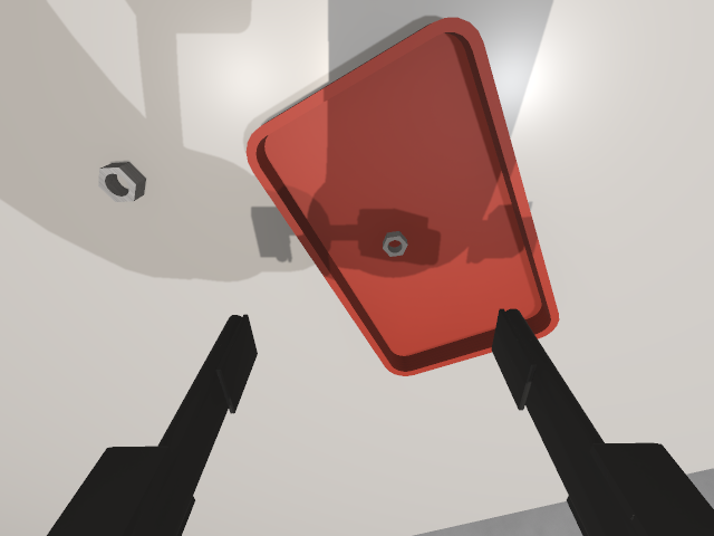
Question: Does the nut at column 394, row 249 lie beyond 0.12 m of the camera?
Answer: Yes.

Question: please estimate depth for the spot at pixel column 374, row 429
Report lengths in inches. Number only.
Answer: 12.5

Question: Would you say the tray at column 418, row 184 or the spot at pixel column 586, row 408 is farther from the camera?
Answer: spot at pixel column 586, row 408

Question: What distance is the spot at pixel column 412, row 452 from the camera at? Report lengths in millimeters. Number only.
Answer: 334

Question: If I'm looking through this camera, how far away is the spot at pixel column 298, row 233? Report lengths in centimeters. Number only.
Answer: 19.1

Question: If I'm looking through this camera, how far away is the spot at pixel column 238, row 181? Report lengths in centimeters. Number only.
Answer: 19.5

